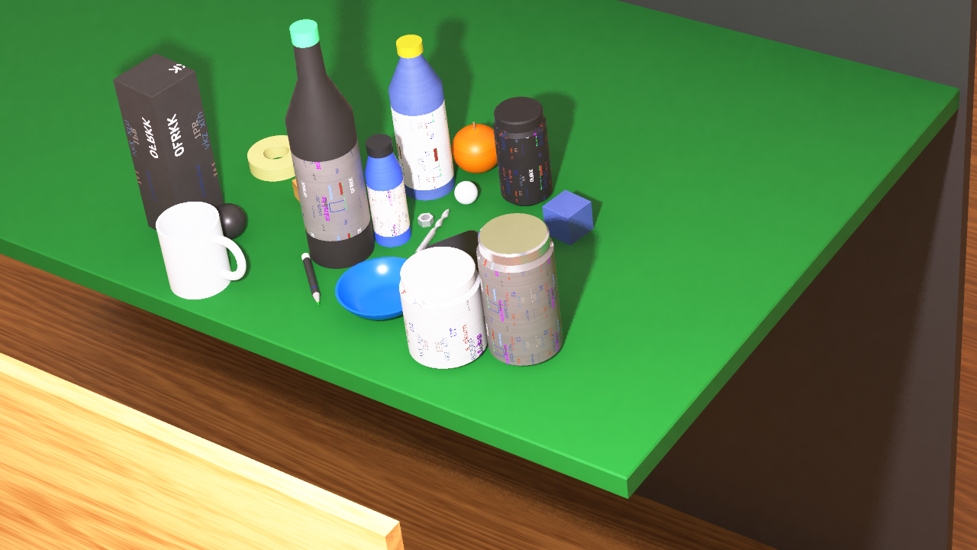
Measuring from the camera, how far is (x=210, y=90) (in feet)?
9.190

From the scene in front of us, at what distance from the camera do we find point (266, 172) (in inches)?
103.01

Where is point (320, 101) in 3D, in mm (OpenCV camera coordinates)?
(-184, -189, 2349)

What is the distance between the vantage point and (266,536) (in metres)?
1.877

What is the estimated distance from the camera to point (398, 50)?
2460 millimetres

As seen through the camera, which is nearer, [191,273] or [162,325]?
[191,273]

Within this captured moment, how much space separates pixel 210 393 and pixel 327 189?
1426 mm

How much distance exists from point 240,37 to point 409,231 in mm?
538

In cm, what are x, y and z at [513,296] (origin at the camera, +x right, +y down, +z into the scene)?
(2.6, 2.2, 223.7)

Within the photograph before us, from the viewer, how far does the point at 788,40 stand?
2748mm

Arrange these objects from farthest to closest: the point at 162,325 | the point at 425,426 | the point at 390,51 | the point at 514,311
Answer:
1. the point at 162,325
2. the point at 425,426
3. the point at 390,51
4. the point at 514,311

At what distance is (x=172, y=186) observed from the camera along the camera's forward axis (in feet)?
8.144

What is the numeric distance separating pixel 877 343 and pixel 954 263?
208 millimetres

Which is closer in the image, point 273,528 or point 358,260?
point 273,528

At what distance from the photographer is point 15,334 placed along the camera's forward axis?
12.958ft

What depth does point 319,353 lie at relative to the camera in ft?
7.725

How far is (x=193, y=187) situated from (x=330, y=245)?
7.36 inches

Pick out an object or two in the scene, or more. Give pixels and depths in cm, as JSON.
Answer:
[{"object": "pen", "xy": [311, 277], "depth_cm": 244.8}, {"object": "box", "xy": [167, 136], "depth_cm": 244.7}]
